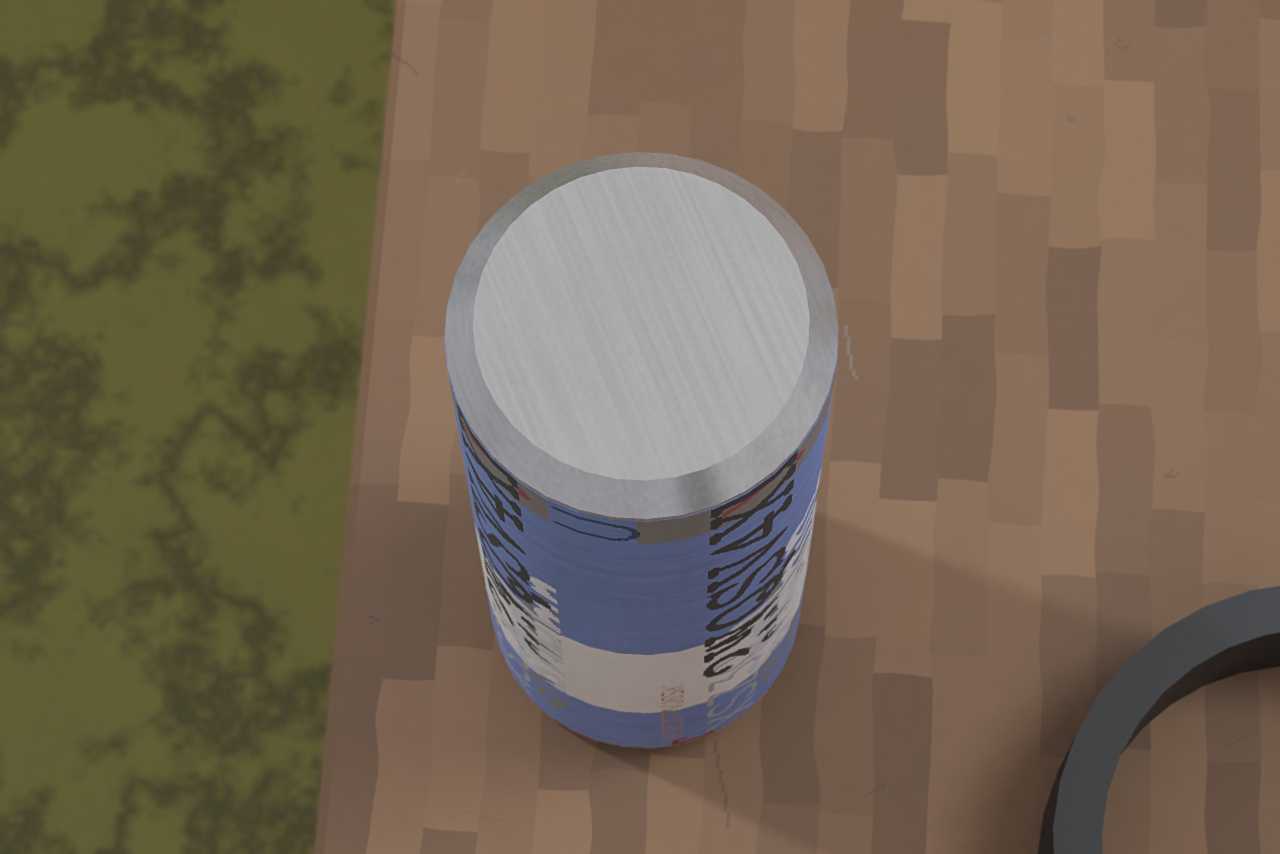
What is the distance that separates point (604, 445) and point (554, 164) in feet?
0.552

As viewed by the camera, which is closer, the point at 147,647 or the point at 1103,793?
the point at 1103,793

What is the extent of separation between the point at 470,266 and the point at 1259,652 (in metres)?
0.175

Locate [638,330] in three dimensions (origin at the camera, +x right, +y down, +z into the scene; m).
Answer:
(0.000, -0.013, 0.426)

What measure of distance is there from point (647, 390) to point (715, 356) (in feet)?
0.034

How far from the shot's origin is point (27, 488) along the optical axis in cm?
132.0

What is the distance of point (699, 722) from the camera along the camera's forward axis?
0.529 metres

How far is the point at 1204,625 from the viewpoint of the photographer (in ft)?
1.725

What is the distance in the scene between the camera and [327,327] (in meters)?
1.343

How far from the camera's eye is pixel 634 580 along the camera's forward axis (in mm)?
448

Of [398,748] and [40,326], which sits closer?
[398,748]

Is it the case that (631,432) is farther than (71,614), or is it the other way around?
(71,614)

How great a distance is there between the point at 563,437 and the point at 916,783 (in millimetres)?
146

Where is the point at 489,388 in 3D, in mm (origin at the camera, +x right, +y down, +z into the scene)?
(-20, -5, 423)

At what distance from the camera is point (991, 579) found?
0.554 m

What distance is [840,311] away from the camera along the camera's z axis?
1.872 feet

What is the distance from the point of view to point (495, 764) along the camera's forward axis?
0.543 m

